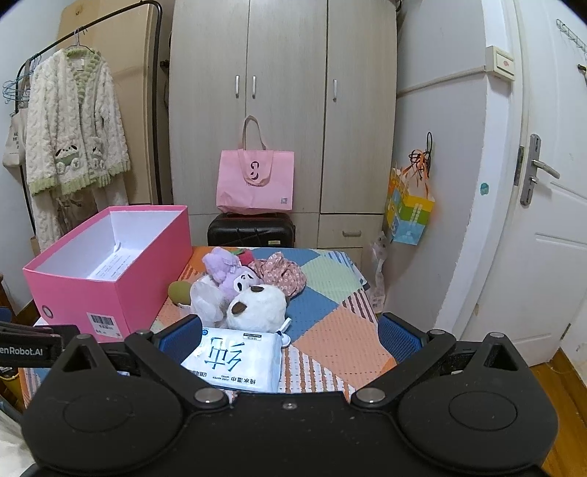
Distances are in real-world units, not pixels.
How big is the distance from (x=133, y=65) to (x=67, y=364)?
151.1 cm

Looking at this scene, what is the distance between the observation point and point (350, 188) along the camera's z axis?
50.06 inches

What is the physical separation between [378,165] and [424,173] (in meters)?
0.38

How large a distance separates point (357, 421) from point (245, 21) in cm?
135.4

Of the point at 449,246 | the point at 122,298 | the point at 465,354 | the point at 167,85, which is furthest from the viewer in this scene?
the point at 167,85

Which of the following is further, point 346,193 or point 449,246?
point 346,193

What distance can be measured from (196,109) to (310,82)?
51.6 cm

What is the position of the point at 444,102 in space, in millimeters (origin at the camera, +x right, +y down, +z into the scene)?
(546, -535, 740)

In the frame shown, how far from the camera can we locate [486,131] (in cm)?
55.4

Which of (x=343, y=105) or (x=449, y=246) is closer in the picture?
(x=449, y=246)

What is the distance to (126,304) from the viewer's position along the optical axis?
294 millimetres

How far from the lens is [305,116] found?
1099mm

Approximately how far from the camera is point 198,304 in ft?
1.11

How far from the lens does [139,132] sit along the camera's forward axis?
112.9 centimetres

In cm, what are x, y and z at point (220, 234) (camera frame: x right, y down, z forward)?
(-27.6, -8.3, 108.1)

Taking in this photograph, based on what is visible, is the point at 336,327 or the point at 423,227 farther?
the point at 423,227

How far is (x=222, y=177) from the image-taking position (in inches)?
42.91

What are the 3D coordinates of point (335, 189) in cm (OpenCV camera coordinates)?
(22.0, -31.0, 126.8)

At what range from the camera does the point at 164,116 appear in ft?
4.07

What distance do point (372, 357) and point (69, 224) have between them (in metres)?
1.73

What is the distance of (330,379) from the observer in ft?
1.00

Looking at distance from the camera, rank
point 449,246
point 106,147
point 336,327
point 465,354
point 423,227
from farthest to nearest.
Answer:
point 106,147, point 423,227, point 449,246, point 336,327, point 465,354

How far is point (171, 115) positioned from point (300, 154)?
621 millimetres
